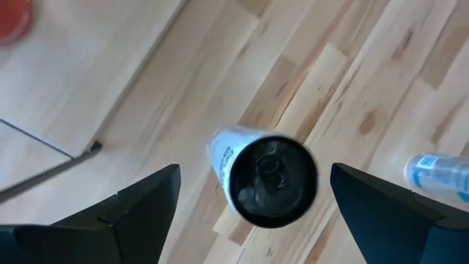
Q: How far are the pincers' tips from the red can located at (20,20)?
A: Looks like 0.230 metres.
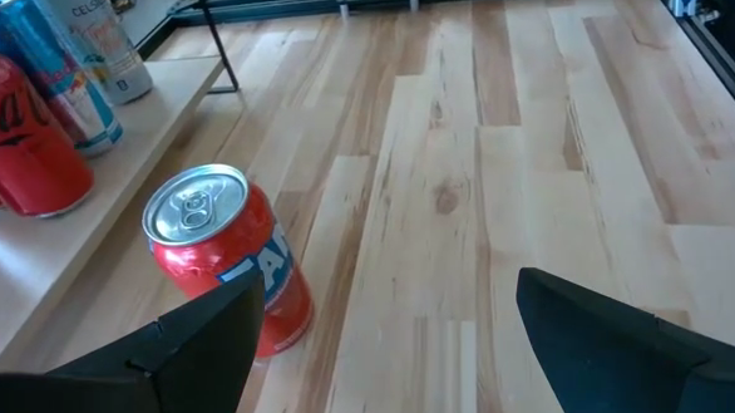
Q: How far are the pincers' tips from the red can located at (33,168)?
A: Looks like 0.327 metres.
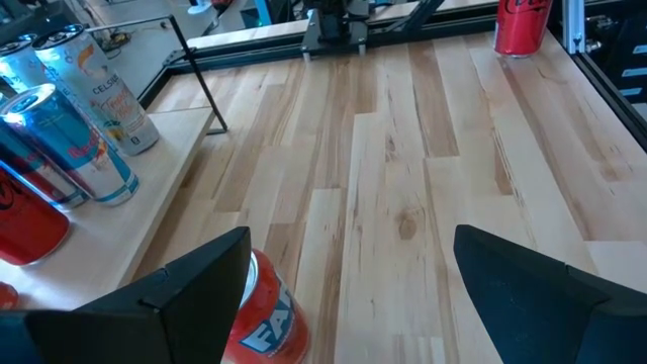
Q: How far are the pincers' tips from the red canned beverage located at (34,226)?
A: Looks like 0.380 metres.
